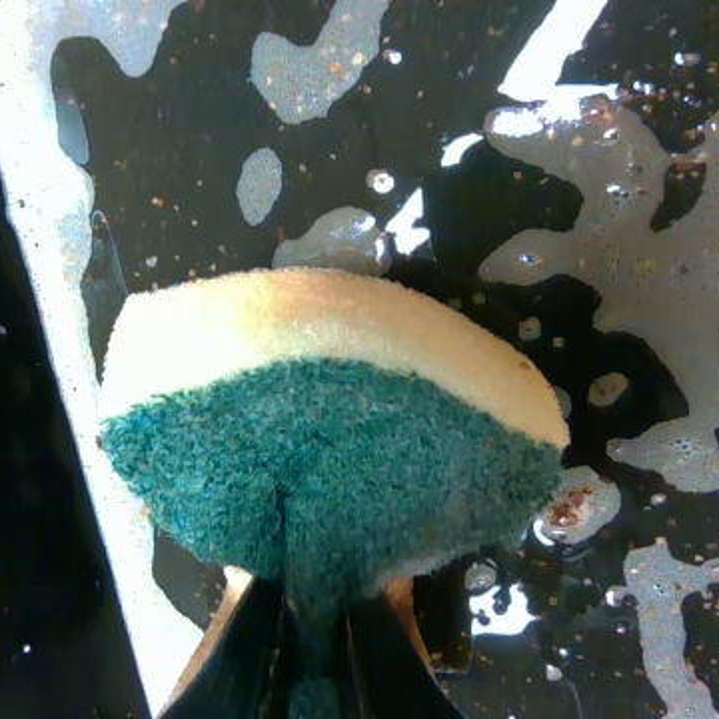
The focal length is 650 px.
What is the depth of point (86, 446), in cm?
13.5
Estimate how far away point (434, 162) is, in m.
0.10
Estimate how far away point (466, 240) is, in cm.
10.6
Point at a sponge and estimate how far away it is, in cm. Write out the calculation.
Position in the image: (332, 432)
Edge pixels: (232, 564), (407, 290)
Size in pixels = sqrt((407 - 232)^2 + (564 - 290)^2) = 325 px
True size: about 4.4 cm
Depth = focal length * true size / size in pixels = 650 * 4.4 / 325 = 8.8 cm
